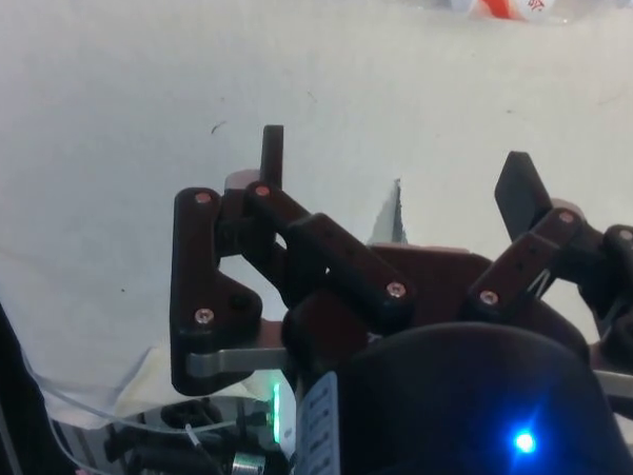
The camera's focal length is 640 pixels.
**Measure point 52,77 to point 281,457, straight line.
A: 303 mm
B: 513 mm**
B

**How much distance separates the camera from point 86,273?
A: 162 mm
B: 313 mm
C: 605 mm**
C

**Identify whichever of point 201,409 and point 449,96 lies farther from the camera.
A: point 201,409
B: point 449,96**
A

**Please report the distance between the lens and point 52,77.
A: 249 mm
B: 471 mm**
B

